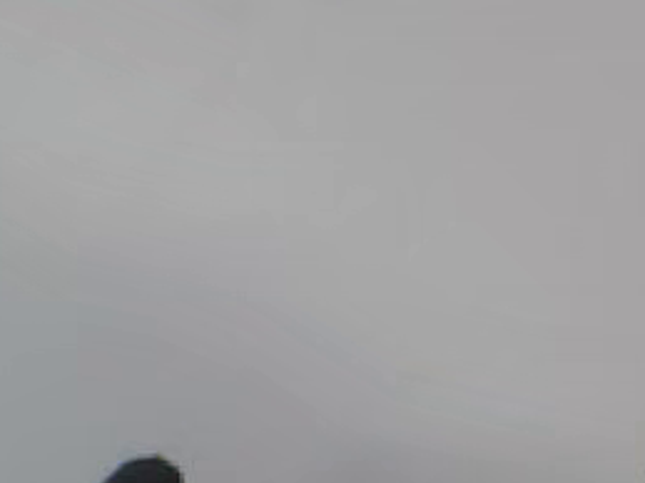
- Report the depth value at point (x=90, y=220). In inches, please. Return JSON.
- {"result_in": 12.0}
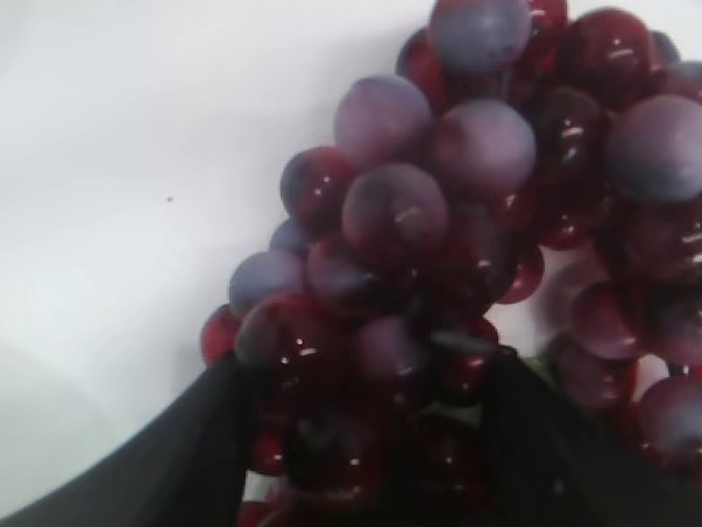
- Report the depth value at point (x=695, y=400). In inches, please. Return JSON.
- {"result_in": 4.6}
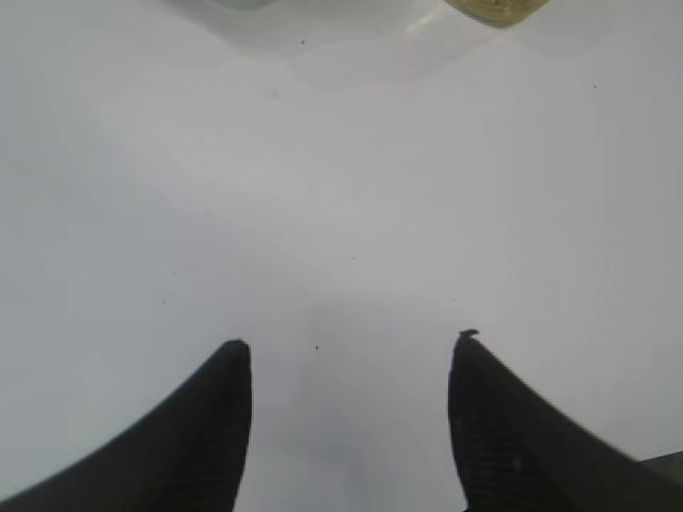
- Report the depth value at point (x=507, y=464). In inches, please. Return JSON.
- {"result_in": 3.3}
